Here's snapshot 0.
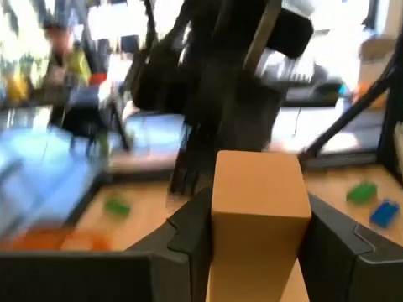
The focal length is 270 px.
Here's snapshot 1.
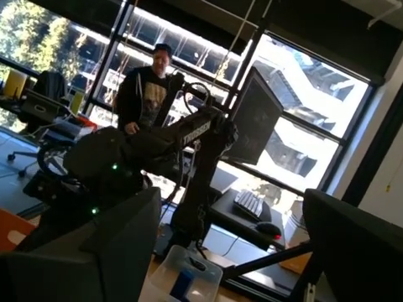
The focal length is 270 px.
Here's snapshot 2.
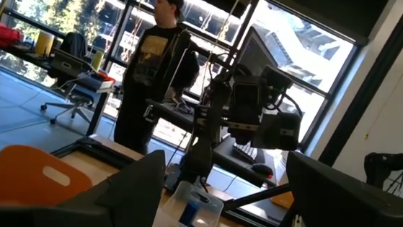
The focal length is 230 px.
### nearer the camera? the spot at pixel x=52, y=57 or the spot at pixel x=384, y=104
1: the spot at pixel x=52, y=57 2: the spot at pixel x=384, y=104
1

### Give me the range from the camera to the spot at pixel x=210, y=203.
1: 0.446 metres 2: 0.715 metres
2

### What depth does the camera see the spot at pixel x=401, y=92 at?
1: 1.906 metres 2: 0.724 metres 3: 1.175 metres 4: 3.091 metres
4

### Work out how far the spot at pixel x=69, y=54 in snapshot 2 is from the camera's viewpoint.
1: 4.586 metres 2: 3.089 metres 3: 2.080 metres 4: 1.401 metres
3

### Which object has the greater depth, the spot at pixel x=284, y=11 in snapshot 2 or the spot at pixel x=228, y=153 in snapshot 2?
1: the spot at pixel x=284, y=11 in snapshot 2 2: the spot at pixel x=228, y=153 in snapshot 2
1

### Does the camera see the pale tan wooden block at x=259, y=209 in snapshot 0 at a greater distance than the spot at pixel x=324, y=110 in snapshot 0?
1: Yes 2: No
2

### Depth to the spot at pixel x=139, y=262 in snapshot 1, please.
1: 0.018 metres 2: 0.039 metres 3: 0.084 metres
3

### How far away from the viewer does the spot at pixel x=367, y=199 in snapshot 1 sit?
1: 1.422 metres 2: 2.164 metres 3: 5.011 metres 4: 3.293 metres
4

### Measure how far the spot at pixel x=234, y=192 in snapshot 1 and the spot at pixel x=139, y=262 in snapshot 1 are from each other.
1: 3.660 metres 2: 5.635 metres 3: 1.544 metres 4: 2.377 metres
3

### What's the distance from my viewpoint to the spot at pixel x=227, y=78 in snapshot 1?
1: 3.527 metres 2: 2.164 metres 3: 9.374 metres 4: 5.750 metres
1

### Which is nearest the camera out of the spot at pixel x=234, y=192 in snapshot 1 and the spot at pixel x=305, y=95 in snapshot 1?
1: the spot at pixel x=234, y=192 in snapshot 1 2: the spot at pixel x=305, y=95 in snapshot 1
1

